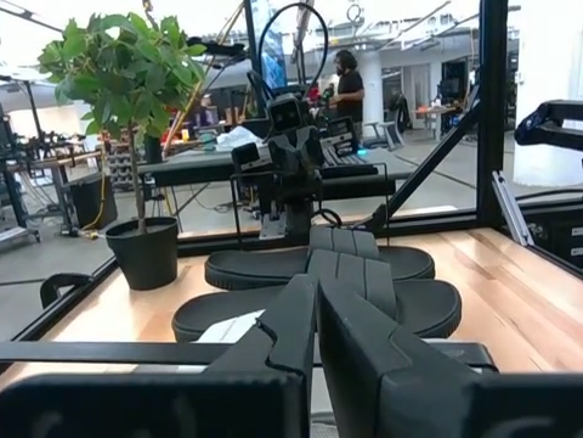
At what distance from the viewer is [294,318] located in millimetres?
77

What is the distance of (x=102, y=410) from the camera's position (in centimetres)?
3.5

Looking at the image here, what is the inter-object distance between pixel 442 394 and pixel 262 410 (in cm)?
2.0

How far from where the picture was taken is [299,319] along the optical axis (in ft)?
0.251

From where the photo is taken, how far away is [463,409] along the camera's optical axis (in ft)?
0.124

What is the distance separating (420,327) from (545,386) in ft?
1.379

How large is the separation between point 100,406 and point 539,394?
4.0cm

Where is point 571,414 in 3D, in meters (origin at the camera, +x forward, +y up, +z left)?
(0.036, -0.018, -0.026)

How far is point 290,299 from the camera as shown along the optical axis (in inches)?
3.40

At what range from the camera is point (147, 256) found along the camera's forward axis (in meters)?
0.630

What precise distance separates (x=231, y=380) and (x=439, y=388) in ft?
0.077

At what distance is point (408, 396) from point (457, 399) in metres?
0.012

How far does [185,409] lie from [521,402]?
30 mm

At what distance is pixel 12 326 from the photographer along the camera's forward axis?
95.97 inches

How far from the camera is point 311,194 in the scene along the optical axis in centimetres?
74.9

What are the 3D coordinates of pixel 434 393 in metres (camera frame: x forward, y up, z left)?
(0.044, -0.019, -0.016)

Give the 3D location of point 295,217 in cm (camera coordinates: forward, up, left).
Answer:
(76.4, 0.3, -0.8)

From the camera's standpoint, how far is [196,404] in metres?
0.035
